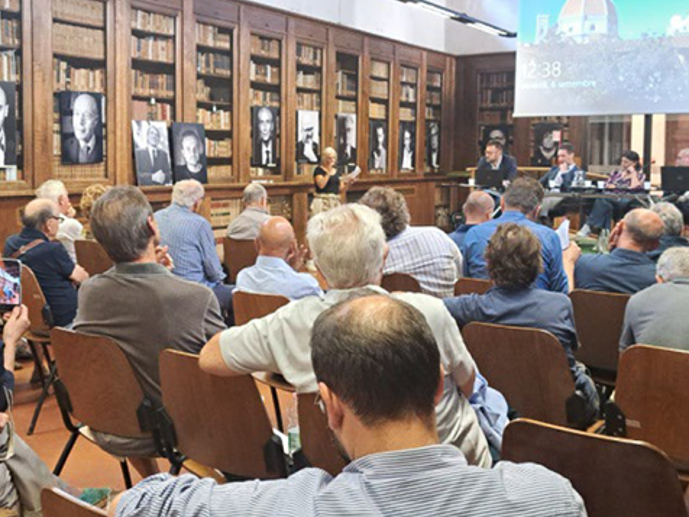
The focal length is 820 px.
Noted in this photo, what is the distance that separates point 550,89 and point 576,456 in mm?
10411

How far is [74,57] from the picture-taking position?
26.1ft

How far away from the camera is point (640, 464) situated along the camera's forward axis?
1.74 m

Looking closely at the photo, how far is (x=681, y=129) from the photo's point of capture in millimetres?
15494

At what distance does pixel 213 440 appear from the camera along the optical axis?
253 cm

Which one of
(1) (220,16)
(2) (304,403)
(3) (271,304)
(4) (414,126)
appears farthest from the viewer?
(4) (414,126)

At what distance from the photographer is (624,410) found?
107 inches

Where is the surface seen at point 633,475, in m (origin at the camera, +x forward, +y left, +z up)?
(1.76, -0.61, -0.46)

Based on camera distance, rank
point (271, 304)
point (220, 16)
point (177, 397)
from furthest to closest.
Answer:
point (220, 16) → point (271, 304) → point (177, 397)

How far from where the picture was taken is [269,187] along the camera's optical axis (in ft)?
34.0

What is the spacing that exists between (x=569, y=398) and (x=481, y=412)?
717 mm

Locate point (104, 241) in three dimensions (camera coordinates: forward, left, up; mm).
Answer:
(2914, 856, 62)

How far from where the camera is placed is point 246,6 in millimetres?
9916

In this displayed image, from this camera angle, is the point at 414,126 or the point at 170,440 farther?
the point at 414,126

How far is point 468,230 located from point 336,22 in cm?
717

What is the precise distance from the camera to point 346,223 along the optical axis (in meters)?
2.31

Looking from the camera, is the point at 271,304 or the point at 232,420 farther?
the point at 271,304

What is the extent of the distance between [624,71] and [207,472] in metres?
9.78

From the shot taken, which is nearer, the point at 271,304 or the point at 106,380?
the point at 106,380

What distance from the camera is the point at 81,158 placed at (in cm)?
796

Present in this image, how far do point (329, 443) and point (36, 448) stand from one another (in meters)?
2.45

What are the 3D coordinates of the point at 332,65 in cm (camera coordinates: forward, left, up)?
(1147, 17, 271)

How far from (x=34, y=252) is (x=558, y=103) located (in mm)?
8682
